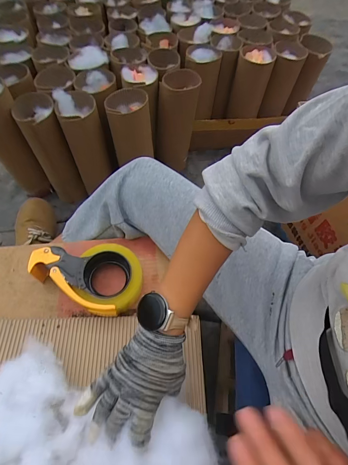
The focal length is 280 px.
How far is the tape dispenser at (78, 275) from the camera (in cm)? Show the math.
Opposite edges: (27, 271), (142, 271)
Real size ~ 19.3 cm
Size in the image = 142 - 27 = 115 px
Depth = focal length * real size / size in the image = 280 * 19.3 / 115 = 47.0 cm
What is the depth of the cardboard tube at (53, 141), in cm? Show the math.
Opposite edges: (27, 93), (68, 203)
Real size ~ 30.1 cm
Size in the image = sqrt((68 - 27)**2 + (203 - 93)**2) = 117 px
Depth = focal length * real size / size in the image = 280 * 30.1 / 117 = 72.0 cm
